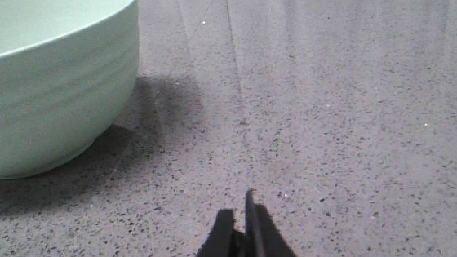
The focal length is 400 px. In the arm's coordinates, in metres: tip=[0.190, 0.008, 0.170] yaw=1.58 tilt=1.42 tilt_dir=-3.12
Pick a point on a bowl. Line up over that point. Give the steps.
Bowl: pixel (57, 48)
Spot straight below the gripper: below the image
Offset right in the image ≈ -0.089 m
Offset up in the image ≈ 0.113 m
Image right, in the arm's axes = (cos(yaw), sin(yaw)) = (cos(1.58), sin(1.58)) = (-0.009, 1.000)
Image up, in the arm's axes = (-sin(yaw), cos(yaw)) = (-1.000, -0.009)
Move = offset right * image right + offset up * image up = -0.089 * (-0.009, 1.000) + 0.113 * (-1.000, -0.009) = (-0.112, -0.090) m
New position = tip + move = (0.190, 0.008) + (-0.112, -0.090) = (0.078, -0.082) m
Length of the move = sqrt((-0.112)^2 + (-0.090)^2) = 0.144 m
Already lined up (within 0.02 m)? 0.144 >= 0.02, so no
